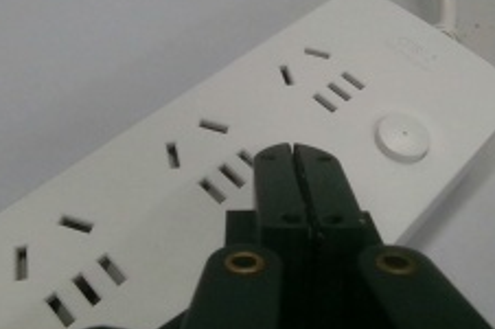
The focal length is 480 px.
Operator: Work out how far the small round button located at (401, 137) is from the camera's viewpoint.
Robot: Around 0.125 m
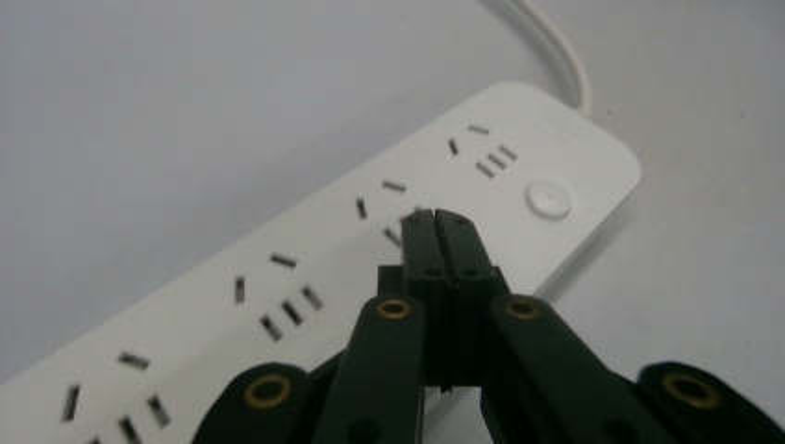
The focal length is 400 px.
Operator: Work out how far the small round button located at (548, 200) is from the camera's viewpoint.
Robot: Around 0.128 m
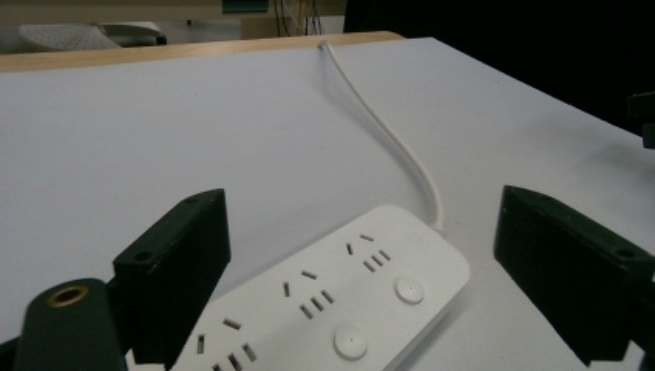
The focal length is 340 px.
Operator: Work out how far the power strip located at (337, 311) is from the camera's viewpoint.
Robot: Around 0.152 m
